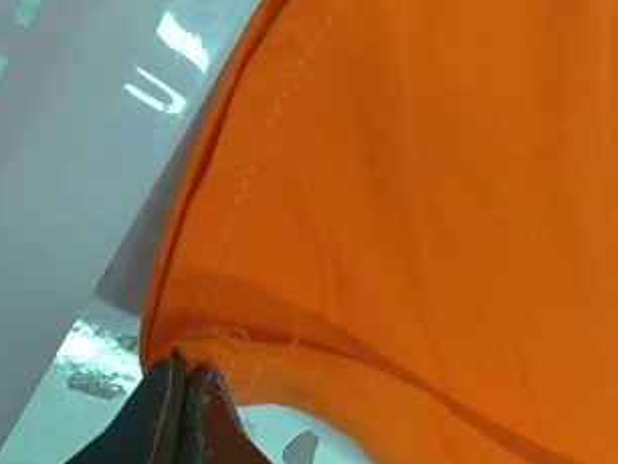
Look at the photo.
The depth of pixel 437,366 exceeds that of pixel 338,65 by 4.0 centimetres.
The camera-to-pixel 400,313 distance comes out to 22.2 centimetres.
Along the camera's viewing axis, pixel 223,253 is 19.1 centimetres out.
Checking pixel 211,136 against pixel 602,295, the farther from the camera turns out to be pixel 602,295.
